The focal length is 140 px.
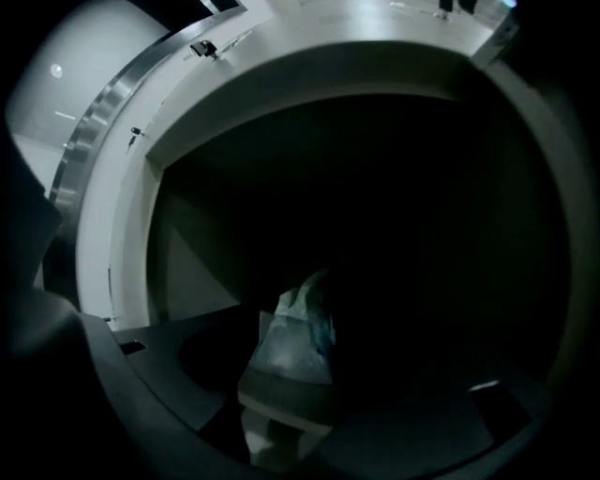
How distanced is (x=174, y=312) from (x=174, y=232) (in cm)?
10.7

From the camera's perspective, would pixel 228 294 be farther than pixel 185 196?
Yes

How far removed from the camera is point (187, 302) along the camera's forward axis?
15.7 centimetres

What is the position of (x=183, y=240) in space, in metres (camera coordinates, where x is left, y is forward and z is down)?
(0.153, 0.157, 0.002)

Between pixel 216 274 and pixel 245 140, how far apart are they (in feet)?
0.706

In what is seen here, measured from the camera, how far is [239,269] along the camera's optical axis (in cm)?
27.7

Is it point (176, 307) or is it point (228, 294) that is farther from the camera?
point (228, 294)

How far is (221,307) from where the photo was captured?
22.8 cm

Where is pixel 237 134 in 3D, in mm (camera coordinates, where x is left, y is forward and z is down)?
(42, 79, -71)

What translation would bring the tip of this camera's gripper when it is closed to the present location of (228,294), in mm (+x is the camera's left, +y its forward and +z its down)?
(129, 140, 55)

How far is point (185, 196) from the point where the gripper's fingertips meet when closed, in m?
0.179

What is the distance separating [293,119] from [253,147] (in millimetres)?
42

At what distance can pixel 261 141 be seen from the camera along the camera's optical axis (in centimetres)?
8.9

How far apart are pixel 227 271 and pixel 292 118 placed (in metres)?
0.257

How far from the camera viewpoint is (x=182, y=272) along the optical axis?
0.156 m

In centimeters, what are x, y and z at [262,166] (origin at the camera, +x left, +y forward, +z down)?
(3.4, 12.4, -6.9)

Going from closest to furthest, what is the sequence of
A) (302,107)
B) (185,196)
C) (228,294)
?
(302,107), (185,196), (228,294)

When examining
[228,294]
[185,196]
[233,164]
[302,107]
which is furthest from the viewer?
[228,294]

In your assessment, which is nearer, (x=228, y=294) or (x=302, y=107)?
(x=302, y=107)

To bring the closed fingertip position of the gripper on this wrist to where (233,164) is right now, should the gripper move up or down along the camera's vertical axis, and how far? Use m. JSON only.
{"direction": "up", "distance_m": 0.123}

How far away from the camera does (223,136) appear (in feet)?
0.260

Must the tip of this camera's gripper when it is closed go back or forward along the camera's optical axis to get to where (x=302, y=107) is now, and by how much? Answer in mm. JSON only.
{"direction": "back", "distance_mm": 47}

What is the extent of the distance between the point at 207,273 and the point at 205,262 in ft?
0.059

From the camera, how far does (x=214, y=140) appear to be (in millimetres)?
81

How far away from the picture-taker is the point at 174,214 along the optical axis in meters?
0.139

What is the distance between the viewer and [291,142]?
91 mm

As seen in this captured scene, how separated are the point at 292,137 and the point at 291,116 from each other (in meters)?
0.018
